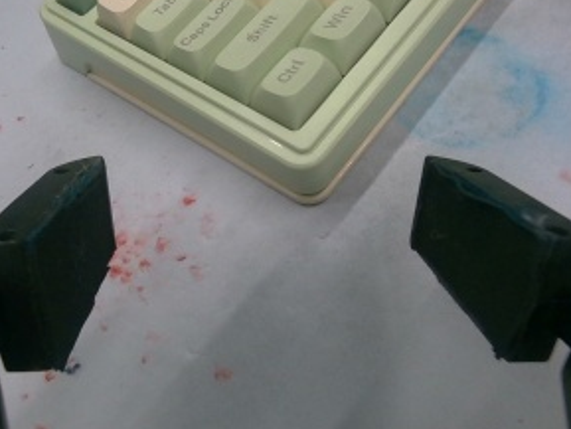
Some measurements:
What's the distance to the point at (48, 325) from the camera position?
7.1cm.
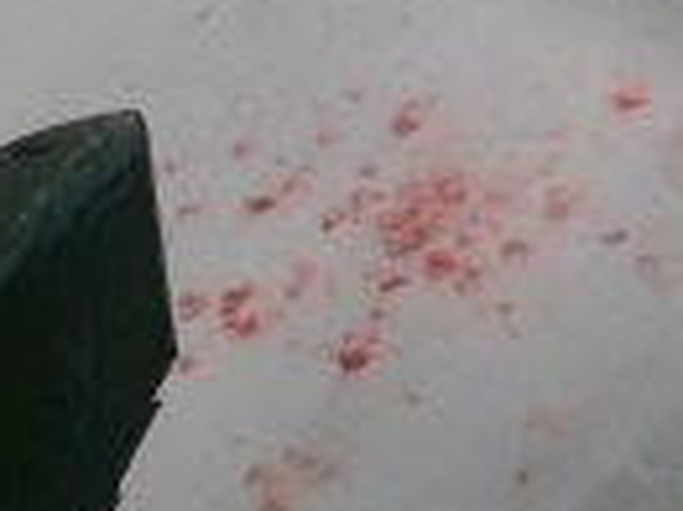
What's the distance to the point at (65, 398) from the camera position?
8.9cm.
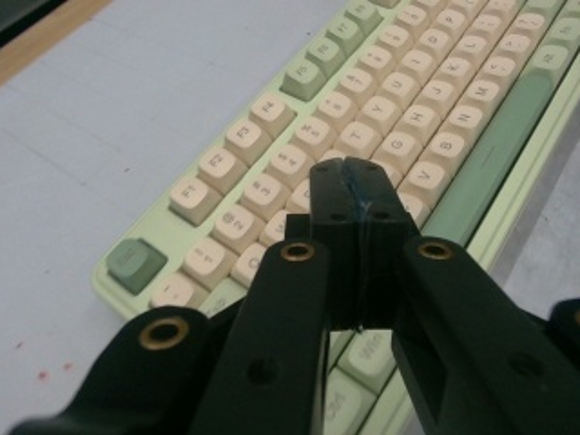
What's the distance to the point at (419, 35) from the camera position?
20.9cm.
